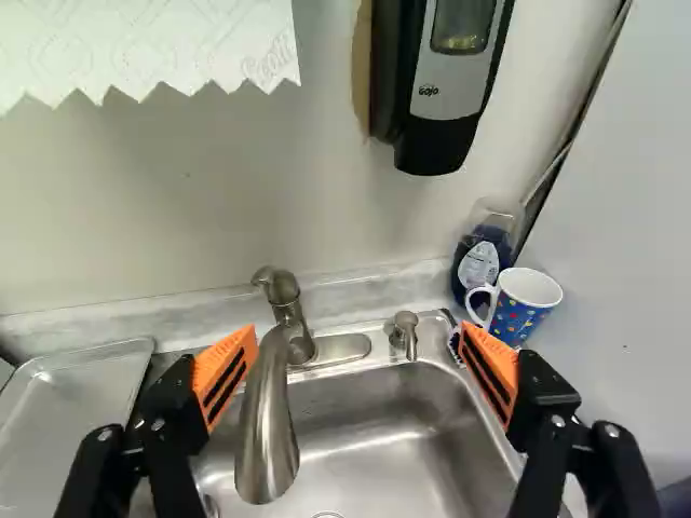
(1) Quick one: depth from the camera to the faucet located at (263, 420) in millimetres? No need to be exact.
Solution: 206
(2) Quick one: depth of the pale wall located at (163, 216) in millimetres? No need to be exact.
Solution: 365
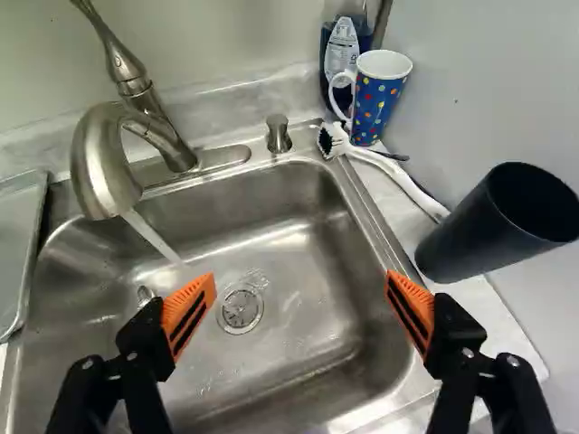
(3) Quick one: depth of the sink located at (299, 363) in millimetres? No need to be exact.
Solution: 445
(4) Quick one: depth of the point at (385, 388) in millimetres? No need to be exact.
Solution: 273
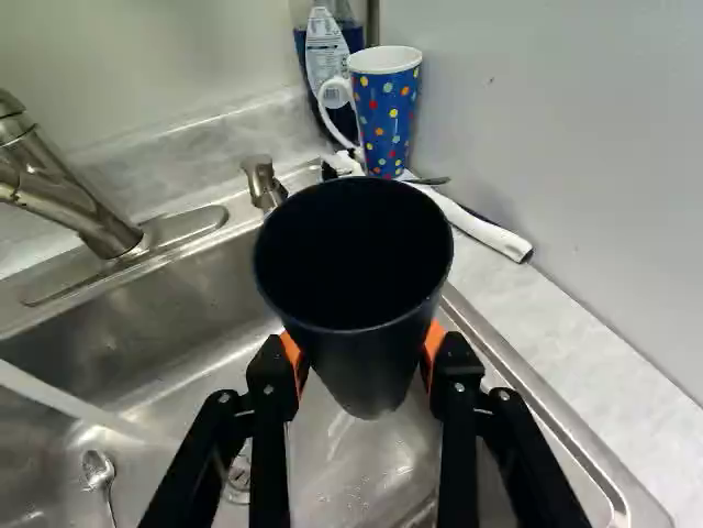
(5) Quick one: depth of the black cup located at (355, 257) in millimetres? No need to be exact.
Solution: 162
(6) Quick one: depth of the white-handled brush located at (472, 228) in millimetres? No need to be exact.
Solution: 311
